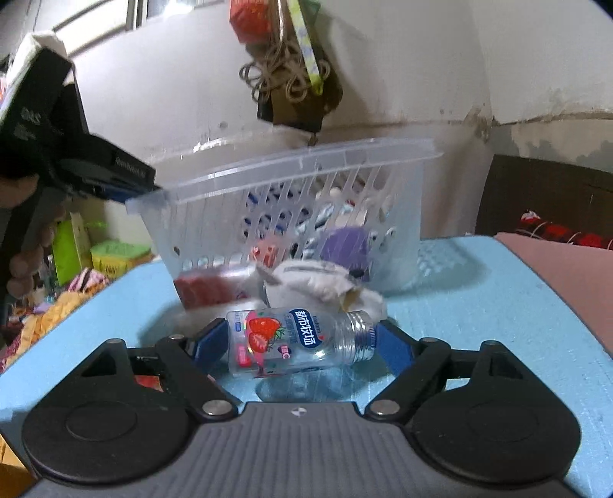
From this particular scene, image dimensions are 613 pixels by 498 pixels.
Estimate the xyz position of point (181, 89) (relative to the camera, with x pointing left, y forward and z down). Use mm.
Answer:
(488, 923, -668)

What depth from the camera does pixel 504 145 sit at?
3.119ft

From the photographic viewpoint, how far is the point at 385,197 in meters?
0.197

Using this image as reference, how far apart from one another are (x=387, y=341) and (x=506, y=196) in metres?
1.161

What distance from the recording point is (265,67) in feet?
2.466

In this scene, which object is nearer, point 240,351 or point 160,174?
point 240,351

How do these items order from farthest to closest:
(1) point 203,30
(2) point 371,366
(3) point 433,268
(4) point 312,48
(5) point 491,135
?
1. (5) point 491,135
2. (1) point 203,30
3. (4) point 312,48
4. (3) point 433,268
5. (2) point 371,366

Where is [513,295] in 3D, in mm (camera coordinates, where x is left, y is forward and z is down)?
(-185, 199, 34)

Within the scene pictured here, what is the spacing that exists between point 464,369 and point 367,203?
0.143 meters

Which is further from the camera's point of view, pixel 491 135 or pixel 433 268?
pixel 491 135

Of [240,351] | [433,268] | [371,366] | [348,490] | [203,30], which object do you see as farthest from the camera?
[203,30]

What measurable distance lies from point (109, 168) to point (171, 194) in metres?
0.059

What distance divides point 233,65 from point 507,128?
3.829 ft

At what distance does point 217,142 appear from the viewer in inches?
39.59

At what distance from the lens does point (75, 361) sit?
0.660 feet

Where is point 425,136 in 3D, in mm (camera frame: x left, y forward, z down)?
(-503, 1024, -497)

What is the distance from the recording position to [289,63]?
0.722 meters

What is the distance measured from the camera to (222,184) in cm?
19.0

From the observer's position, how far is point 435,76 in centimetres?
93.5

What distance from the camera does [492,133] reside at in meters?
1.005

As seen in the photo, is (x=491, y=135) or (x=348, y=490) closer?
(x=348, y=490)

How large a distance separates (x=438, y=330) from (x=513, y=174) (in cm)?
109.0

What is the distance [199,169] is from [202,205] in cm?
94.5
